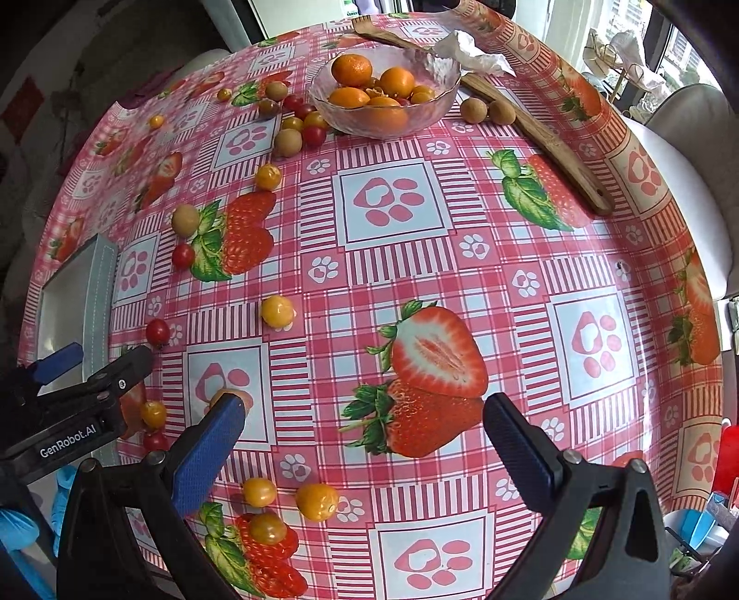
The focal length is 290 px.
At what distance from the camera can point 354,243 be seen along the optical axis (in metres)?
0.181

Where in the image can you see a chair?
(684, 125)

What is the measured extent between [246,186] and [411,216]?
14.4 centimetres

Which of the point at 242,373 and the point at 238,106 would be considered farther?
the point at 238,106

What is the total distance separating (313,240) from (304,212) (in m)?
0.027

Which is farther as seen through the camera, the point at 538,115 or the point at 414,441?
the point at 538,115

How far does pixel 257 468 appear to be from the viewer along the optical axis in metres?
0.153

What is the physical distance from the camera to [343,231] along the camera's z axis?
0.185 m

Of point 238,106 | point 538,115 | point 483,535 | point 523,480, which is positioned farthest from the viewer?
point 238,106

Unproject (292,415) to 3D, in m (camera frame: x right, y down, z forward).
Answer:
(-0.042, 0.060, 0.159)

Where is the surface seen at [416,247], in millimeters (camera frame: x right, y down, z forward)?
(34, -43, 173)

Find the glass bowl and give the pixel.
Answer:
(386, 93)

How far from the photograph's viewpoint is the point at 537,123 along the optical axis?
179 millimetres

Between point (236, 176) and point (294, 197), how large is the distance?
0.249 feet

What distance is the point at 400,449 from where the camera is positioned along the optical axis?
0.145 meters

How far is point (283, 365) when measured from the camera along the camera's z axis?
0.167 meters

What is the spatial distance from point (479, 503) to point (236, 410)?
140 millimetres

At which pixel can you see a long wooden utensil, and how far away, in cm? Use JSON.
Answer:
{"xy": [531, 125], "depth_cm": 17.9}

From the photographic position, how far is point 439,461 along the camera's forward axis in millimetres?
139

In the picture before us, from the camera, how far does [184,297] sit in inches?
7.62
